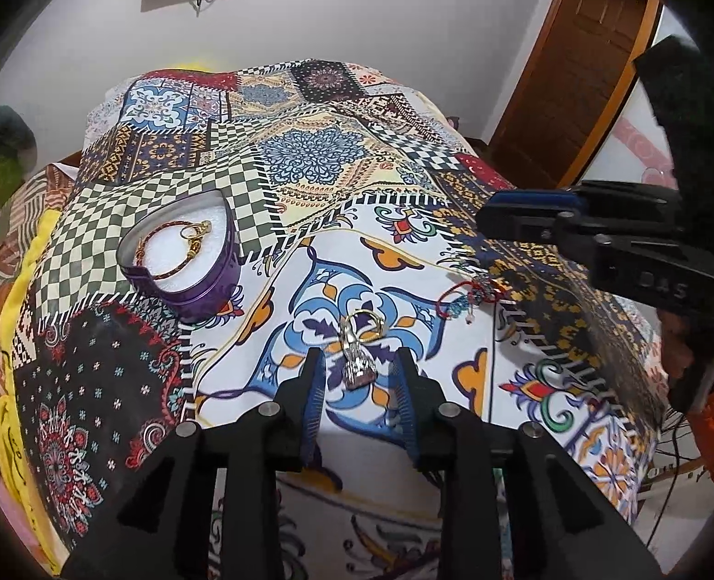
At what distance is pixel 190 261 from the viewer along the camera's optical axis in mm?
164

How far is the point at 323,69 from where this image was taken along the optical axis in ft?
1.829

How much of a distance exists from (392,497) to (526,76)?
7.440 ft

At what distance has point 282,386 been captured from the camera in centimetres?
9.2

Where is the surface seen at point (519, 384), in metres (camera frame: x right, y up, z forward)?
(0.081, -0.048, 0.118)

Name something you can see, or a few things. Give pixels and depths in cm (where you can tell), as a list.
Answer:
- patchwork bedspread (314, 183): 25.0 cm
- silver charm (357, 357): 13.0 cm
- red cord bracelet (470, 295)
- purple heart-shaped tin (188, 284): 15.2 cm

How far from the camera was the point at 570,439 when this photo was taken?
0.283 ft

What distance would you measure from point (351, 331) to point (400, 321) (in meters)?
0.027

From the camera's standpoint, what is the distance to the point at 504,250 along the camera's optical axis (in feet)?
0.712

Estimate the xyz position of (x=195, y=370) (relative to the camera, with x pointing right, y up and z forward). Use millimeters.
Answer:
(-91, -46, 135)

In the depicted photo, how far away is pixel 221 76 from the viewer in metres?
0.478

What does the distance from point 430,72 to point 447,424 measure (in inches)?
71.41

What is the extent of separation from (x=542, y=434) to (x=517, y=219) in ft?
0.298

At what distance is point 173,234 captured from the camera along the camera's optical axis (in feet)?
0.579

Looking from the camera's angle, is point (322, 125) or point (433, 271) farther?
point (322, 125)

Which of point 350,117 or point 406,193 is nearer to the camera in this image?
point 406,193

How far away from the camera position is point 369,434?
0.340ft

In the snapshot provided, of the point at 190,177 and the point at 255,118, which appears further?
the point at 255,118
